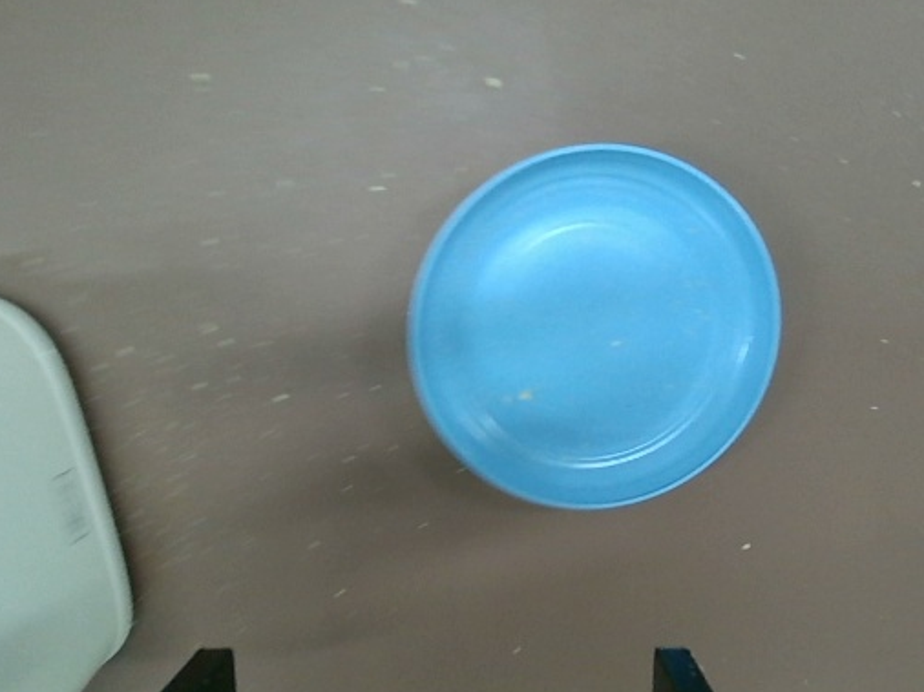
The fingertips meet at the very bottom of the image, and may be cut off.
sideways and vertical correction to aim the gripper at the blue plate at (598, 309) in m?
=> right by 0.069 metres, up by 0.089 metres
Give the along-axis distance from the fingertip plane to the blue plate at (598, 309). I need it in m.
=> 0.239 metres
